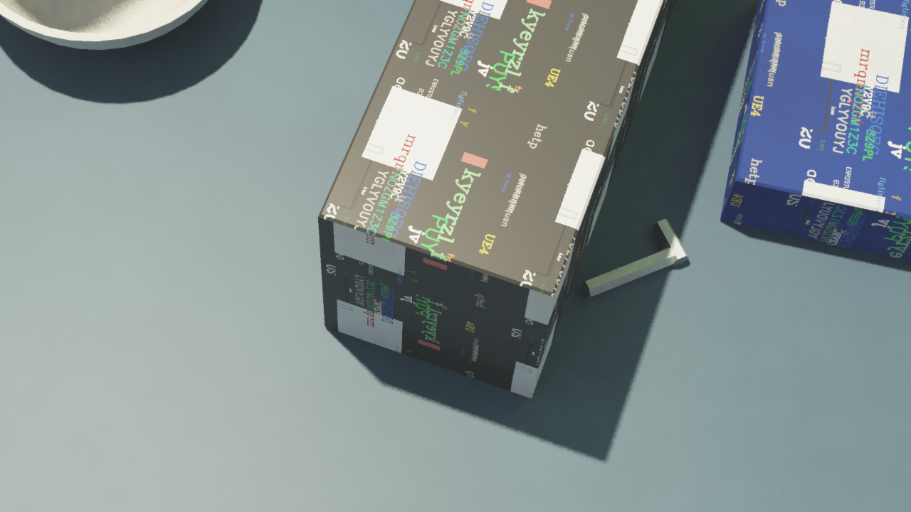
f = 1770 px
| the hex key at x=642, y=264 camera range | 0.567 m. |
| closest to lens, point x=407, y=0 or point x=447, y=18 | Point x=447, y=18. |
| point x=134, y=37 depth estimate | 0.569 m. |
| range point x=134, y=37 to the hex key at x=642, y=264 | 0.179 m. |
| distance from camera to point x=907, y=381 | 0.559 m. |
